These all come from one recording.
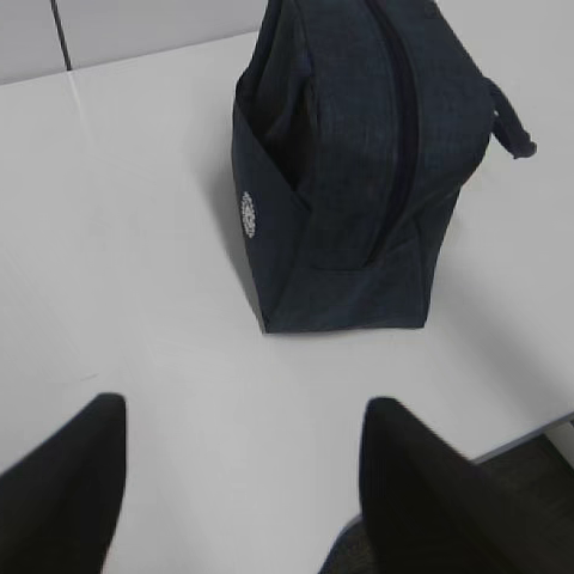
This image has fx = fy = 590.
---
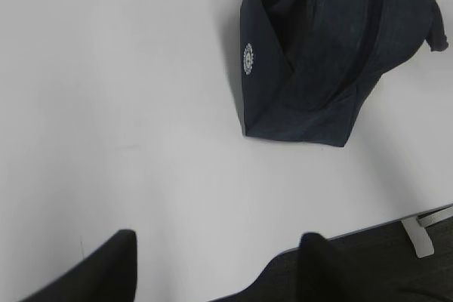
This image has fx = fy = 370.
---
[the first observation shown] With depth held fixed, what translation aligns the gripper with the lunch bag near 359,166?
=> Approximately 6.6cm right and 1.0cm up.
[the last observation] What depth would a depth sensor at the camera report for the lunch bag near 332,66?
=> 31.9cm, roughly.
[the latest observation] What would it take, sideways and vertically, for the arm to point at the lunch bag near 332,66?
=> 10.0cm right and 2.8cm up, roughly.
